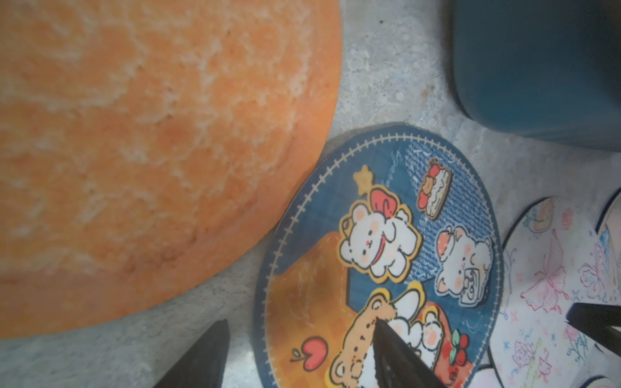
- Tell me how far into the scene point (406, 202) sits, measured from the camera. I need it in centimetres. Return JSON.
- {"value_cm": 12.5}
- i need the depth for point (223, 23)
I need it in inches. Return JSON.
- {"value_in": 3.2}
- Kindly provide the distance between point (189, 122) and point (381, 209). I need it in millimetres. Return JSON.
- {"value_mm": 98}
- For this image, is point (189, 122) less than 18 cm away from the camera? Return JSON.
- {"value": true}
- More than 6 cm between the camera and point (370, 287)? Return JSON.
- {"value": true}
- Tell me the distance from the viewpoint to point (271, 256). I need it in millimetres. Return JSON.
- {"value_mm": 98}
